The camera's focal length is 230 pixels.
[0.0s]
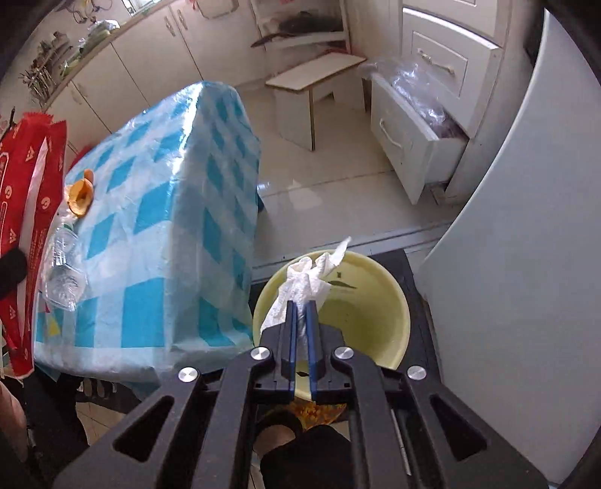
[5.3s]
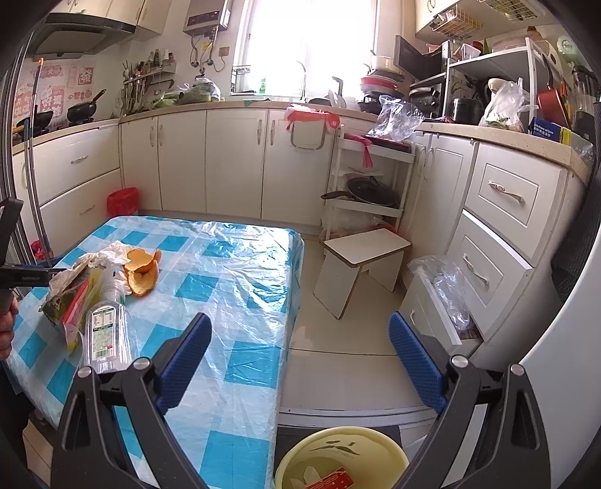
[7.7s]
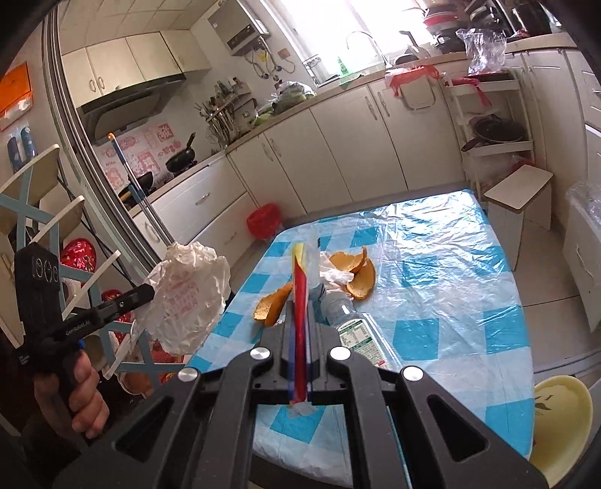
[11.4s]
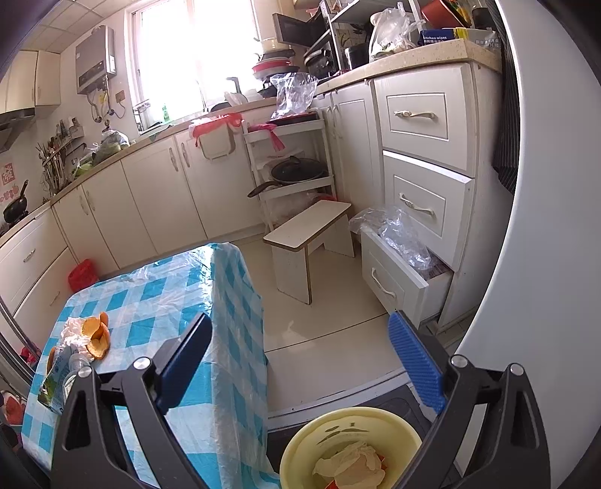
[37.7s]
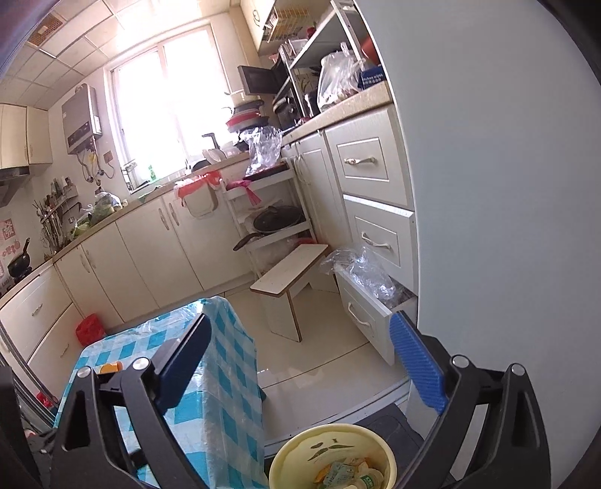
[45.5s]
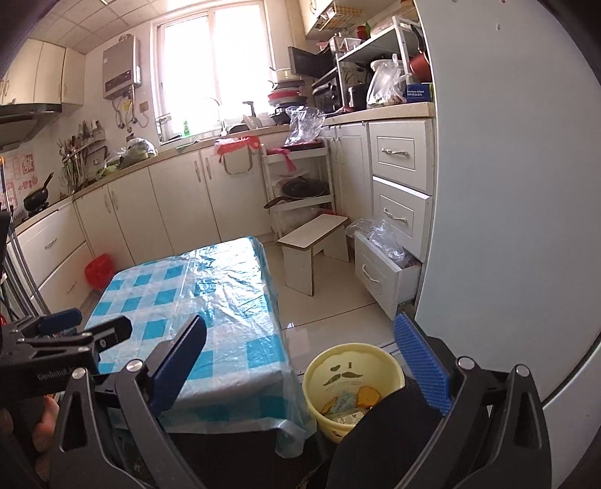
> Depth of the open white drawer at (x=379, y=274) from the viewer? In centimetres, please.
78.9 centimeters.
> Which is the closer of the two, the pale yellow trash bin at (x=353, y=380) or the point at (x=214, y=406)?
The point at (x=214, y=406).
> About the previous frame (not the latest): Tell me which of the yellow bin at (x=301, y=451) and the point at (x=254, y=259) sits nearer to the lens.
The yellow bin at (x=301, y=451).
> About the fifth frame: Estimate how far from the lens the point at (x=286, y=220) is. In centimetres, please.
121.4 centimeters.
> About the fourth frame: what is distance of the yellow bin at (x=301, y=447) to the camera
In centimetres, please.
28.8 centimeters.
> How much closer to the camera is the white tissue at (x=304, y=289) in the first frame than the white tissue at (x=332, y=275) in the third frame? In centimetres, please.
19.6 centimeters.
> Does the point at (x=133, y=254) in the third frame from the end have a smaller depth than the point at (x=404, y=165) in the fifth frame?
Nope.
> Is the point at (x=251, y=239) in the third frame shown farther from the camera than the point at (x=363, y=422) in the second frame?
Yep.
